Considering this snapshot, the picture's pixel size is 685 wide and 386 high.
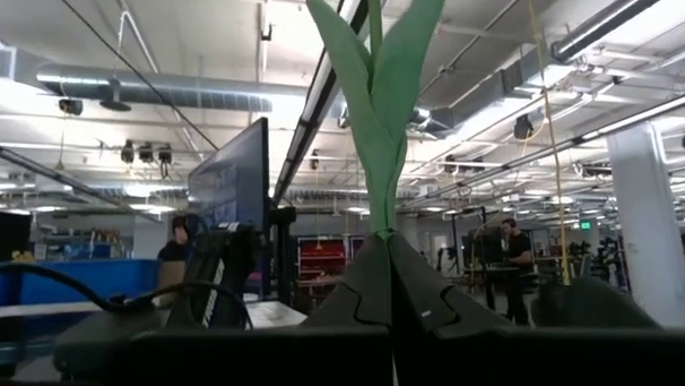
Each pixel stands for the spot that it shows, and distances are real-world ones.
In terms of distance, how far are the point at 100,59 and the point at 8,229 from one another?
1571 millimetres

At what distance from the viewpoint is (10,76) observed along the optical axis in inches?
110.35

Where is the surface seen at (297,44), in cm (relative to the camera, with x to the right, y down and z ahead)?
(-38.6, -128.3, 315.7)

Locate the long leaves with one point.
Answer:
(374, 100)

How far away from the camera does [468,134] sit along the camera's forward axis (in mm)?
4384

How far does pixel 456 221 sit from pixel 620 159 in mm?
2224

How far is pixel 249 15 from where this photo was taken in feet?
9.333

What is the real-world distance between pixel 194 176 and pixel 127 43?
2403 mm

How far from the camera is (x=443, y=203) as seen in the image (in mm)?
5050

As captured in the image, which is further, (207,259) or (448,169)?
(448,169)

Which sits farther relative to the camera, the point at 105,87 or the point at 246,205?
the point at 105,87

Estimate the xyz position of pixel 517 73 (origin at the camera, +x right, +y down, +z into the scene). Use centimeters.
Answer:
(165.8, -113.6, 339.1)

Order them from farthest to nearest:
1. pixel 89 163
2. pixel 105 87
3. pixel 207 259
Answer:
1. pixel 89 163
2. pixel 105 87
3. pixel 207 259

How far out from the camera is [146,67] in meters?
3.330

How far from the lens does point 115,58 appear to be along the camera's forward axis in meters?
3.170

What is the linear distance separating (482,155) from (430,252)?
1.613 meters

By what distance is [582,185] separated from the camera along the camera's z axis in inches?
204.45

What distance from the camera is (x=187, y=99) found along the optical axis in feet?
10.525
